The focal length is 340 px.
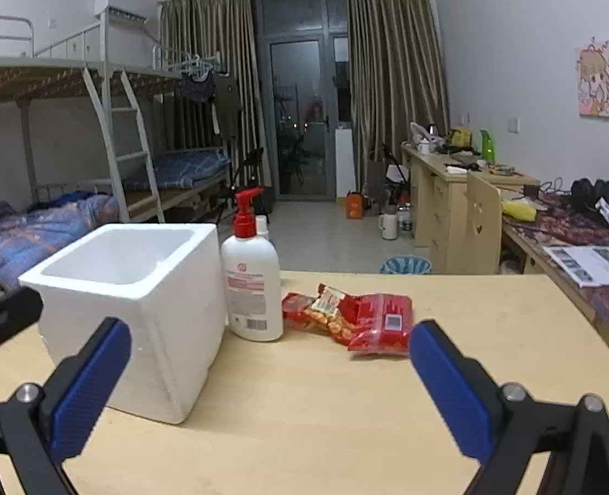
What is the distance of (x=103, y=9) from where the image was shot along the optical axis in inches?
87.04

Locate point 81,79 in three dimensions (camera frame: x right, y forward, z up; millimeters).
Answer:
(-1496, 1687, 1134)

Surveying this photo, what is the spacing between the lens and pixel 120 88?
2305 mm

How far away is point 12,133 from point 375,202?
3.32 meters

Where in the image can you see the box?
(143, 307)

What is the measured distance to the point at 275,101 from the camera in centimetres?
366.1

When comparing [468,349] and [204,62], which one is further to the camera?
[204,62]

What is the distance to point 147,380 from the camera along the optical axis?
26.8 cm

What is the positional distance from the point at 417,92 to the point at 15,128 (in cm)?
383.3

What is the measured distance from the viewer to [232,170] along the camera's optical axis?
12.313 ft

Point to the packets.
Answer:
(356, 315)

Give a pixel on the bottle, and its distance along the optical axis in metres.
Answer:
[251, 285], 0.403 metres

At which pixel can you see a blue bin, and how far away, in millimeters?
(405, 264), 1784 millimeters

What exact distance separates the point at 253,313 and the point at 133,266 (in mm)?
174

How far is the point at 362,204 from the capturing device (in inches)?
131.26

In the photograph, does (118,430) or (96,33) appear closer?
(118,430)

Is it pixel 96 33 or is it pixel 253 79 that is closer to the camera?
pixel 96 33

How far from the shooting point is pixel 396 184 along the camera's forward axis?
2973mm

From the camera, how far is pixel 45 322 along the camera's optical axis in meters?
0.26

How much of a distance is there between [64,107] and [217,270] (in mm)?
2958

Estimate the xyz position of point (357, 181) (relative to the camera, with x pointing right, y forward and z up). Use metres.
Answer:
(0.590, 3.631, 0.722)
